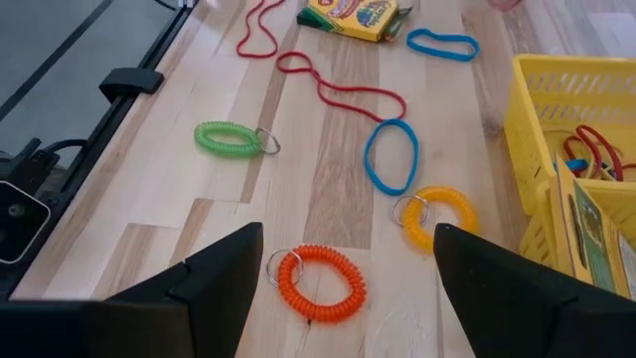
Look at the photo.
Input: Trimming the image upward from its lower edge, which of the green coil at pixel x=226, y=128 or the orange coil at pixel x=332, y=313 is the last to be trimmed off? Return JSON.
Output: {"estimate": "the green coil"}
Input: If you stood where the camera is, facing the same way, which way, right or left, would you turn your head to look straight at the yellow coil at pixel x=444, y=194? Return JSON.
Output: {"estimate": "right"}
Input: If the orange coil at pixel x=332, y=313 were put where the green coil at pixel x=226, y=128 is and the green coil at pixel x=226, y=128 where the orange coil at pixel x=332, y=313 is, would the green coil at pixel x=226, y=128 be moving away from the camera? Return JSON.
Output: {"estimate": "no"}
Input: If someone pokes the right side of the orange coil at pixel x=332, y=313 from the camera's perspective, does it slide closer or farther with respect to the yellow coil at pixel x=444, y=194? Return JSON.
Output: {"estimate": "farther"}
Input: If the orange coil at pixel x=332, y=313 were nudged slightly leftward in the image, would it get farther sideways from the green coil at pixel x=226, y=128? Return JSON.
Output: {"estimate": "no"}
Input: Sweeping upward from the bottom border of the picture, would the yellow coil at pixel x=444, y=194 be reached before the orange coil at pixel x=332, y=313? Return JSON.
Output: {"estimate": "no"}
